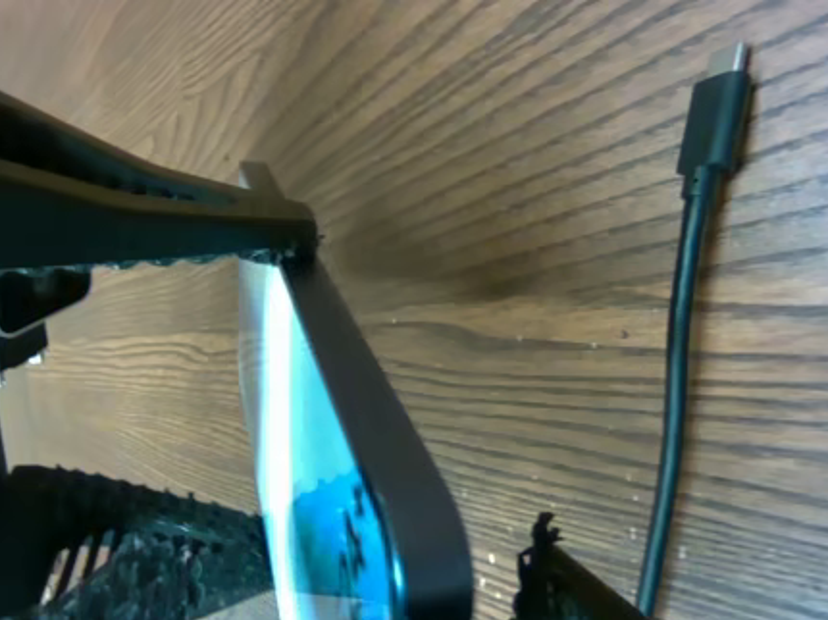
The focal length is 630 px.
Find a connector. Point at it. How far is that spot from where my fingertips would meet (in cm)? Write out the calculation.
Where the fingertips would meet: pixel (355, 573), depth: about 9.5 cm
Connector: pixel (715, 131), depth: about 13.2 cm
Ahead = object depth - fingertip depth = 13.2 - 9.5 = 3.7 cm
Right of the fingertips: about 7.6 cm
Down from the fingertips: about -8.0 cm
Total distance = sqrt(ahead^2 + right^2 + down^2) = sqrt(3.7^2 + 7.6^2 + (-8.0)^2) = 11.6 cm
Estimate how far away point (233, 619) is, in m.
0.369
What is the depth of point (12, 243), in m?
0.088
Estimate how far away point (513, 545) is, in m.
0.197
